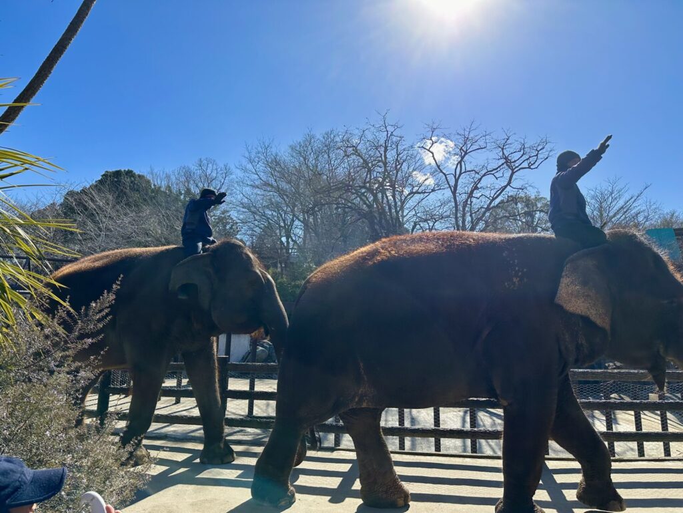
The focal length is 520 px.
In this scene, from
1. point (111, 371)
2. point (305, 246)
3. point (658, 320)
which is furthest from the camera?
point (305, 246)

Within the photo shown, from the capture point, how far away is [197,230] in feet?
20.8

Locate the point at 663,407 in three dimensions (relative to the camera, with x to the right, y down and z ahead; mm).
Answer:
(3765, 1756, 6070)

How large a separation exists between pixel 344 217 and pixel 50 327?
21.8 metres

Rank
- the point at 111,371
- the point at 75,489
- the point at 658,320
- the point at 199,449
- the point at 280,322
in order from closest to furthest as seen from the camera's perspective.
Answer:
the point at 75,489 < the point at 658,320 < the point at 280,322 < the point at 199,449 < the point at 111,371

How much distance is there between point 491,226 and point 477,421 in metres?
11.7

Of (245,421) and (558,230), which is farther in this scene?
(245,421)

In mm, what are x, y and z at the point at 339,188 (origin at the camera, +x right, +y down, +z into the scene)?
(-102, -2999, 22812)

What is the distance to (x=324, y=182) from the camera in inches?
1094

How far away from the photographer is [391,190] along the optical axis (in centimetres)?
2303

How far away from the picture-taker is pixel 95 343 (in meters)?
5.76

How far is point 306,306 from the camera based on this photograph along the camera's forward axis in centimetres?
389

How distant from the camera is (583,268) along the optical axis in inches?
151

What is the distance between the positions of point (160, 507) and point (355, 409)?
1.72 m

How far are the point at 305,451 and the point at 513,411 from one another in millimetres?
1981

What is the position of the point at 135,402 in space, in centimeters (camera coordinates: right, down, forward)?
(-205, 145, 517)

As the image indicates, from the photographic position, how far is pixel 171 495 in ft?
14.6

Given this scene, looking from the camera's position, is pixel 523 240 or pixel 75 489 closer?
pixel 75 489

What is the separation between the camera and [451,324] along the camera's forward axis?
3699 millimetres

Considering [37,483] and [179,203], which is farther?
[179,203]

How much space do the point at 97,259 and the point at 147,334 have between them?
1.62 m

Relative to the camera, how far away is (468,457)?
6.01m

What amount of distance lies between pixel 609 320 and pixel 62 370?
3.77 meters
